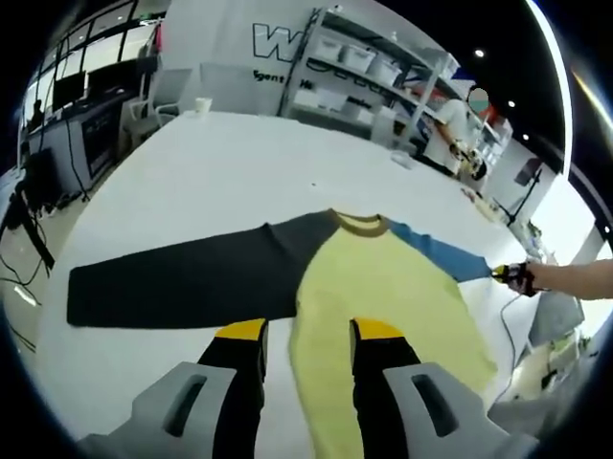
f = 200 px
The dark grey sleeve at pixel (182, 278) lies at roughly 19.9 centimetres from the camera.
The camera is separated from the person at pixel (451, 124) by 114.6 centimetres.
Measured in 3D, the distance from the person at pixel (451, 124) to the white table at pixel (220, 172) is 164.9 centimetres.
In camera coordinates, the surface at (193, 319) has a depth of 17.2 centimetres.
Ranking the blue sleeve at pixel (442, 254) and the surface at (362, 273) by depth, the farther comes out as the blue sleeve at pixel (442, 254).
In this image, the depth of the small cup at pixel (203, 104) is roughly 57.8 centimetres.
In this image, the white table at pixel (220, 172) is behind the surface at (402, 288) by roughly 8.8 centimetres.
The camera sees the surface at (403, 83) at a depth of 214.8 centimetres.
